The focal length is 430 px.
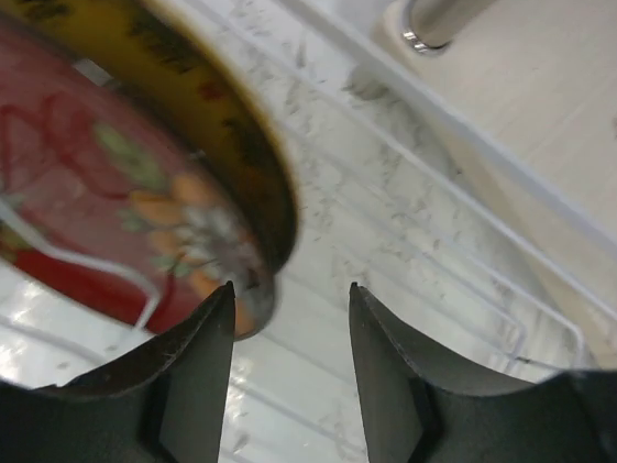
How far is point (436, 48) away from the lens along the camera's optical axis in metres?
0.209

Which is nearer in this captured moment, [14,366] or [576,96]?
[14,366]

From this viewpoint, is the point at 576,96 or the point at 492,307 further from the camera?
the point at 492,307

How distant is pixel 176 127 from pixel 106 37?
0.088 feet

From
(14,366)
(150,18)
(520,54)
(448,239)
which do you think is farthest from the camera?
(448,239)

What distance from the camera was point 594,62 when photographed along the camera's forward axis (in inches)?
9.44

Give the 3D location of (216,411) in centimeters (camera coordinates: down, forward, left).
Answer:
(4.7, 11.1, 2.4)

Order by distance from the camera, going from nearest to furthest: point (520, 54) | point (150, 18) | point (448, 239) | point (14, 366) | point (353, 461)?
point (150, 18)
point (14, 366)
point (520, 54)
point (353, 461)
point (448, 239)

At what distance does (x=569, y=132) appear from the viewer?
0.755ft

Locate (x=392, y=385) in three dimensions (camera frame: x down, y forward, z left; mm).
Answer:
(30, 84, -16)

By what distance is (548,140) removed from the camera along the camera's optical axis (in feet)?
0.739

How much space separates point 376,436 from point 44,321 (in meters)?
0.181

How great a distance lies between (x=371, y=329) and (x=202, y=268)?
0.241 ft

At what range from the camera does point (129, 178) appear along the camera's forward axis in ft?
0.418

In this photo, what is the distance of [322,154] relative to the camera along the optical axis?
0.257 m

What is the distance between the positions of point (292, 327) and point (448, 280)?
0.350 feet

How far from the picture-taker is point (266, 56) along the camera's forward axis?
9.93 inches

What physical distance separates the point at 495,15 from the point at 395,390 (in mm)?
214

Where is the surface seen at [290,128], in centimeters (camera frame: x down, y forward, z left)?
(-6.0, 25.3, 1.0)

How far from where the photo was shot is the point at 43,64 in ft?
0.328

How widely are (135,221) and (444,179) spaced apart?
0.202m

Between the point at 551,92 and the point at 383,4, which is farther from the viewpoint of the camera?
the point at 383,4

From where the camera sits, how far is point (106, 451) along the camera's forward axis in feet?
0.175
